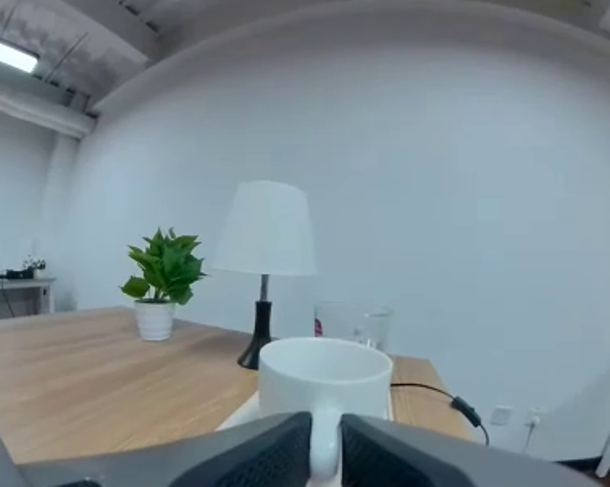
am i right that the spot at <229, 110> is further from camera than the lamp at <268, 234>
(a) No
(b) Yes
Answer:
b
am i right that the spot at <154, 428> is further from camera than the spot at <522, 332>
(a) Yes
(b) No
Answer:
b
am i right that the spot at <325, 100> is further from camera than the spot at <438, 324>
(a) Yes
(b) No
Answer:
a
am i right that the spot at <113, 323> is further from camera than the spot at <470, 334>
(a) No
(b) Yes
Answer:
a
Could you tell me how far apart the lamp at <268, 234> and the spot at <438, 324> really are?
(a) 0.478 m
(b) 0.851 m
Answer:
b
